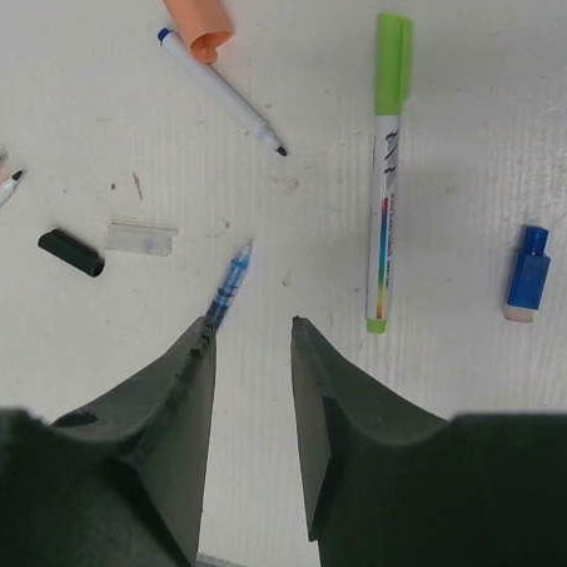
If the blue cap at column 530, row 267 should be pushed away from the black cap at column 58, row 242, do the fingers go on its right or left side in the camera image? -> left
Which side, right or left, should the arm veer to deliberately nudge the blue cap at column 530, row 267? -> right
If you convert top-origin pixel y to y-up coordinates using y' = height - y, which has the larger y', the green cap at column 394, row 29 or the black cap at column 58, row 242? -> the green cap
